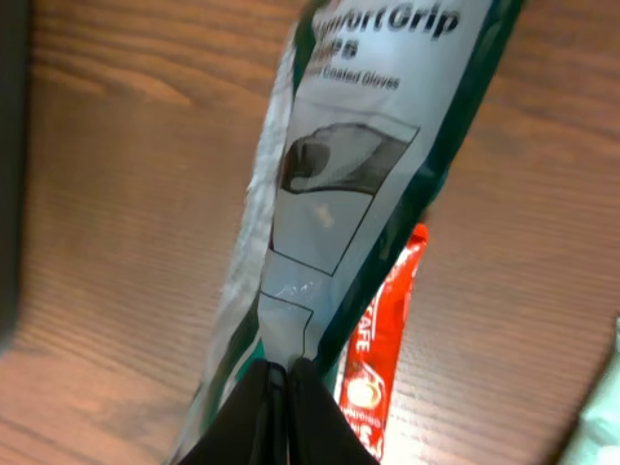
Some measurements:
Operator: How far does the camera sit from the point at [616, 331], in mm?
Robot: 225
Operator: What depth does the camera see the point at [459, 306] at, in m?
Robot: 0.235
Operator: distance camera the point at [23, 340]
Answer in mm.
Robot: 283
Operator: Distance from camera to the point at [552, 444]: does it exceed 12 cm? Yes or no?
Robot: Yes.
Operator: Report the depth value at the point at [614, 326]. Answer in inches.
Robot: 8.9
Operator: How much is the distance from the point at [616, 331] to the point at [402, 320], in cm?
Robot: 10.6
